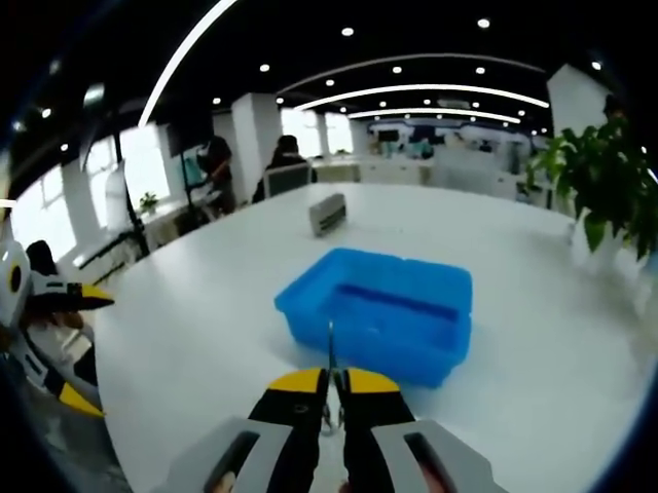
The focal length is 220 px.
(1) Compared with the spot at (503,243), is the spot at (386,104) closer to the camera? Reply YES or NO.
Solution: NO
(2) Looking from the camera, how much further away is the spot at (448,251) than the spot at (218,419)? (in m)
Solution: approximately 0.215 m
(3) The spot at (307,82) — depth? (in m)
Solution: approximately 3.204 m
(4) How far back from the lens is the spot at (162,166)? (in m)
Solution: approximately 2.725 m
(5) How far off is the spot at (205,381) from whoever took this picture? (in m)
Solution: approximately 0.171 m
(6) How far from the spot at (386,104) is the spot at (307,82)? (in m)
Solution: approximately 2.337 m
